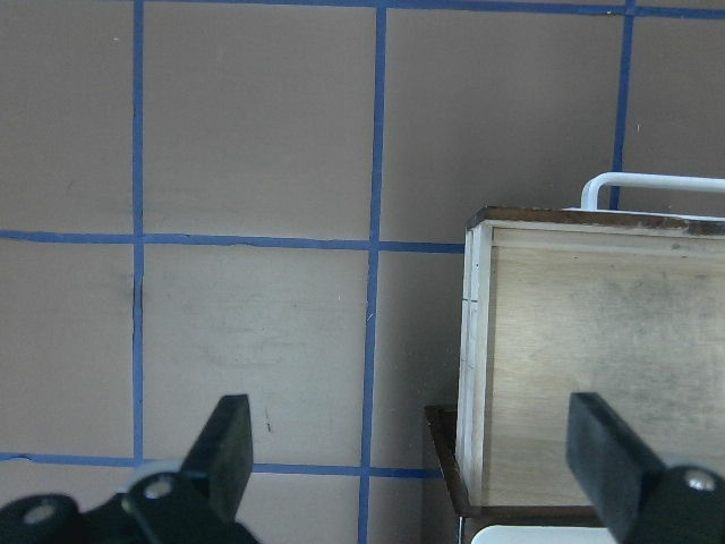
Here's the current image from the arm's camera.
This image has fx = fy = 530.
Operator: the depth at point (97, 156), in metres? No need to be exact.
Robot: About 0.53 m from the camera.
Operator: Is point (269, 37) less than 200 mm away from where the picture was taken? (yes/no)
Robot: No.
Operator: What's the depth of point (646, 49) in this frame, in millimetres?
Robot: Its depth is about 527 mm.
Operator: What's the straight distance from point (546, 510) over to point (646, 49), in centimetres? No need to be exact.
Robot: 45 cm or so.
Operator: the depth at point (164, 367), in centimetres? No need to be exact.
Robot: 54 cm from the camera.
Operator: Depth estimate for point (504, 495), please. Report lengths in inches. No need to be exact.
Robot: 16 in or so.
